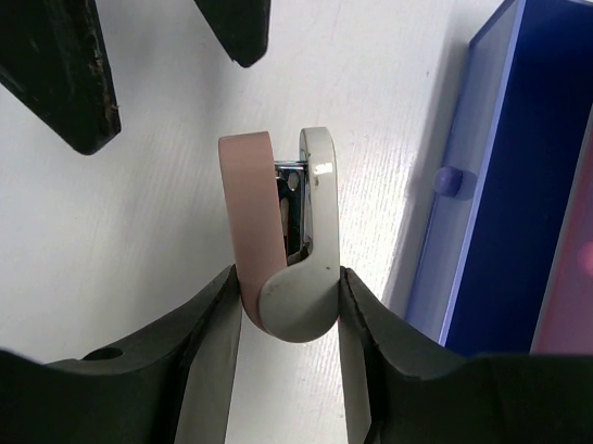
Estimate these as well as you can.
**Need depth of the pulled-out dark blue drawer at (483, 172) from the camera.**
~0.227 m

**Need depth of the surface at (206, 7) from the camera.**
~0.155 m

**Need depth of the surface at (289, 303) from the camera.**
~0.130 m

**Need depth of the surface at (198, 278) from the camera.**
~0.301 m

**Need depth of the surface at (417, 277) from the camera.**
~0.295 m

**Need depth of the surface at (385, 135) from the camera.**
~0.305 m

